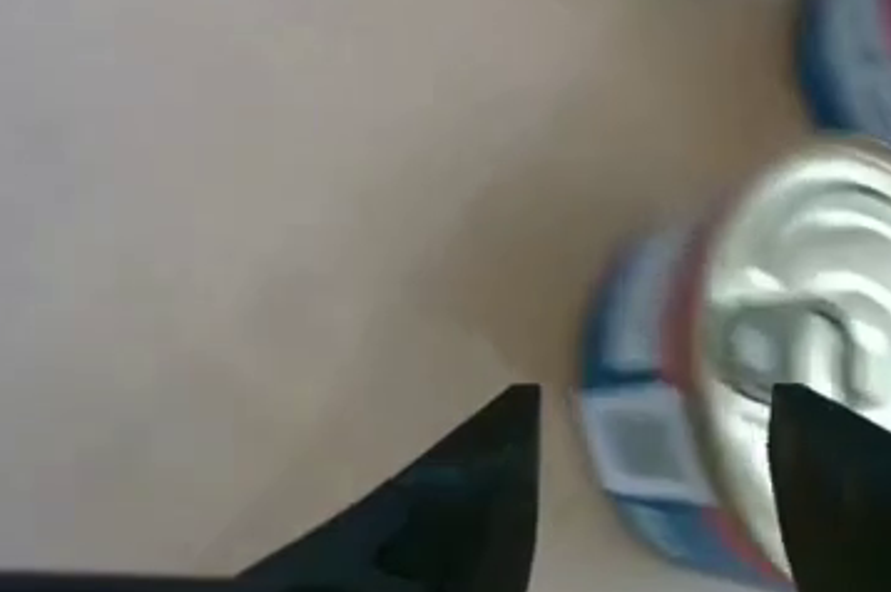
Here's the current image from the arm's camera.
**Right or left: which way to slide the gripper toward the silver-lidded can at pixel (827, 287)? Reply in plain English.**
The answer is right.

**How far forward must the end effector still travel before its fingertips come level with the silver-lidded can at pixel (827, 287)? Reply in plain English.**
0.03 m from the fingertips.

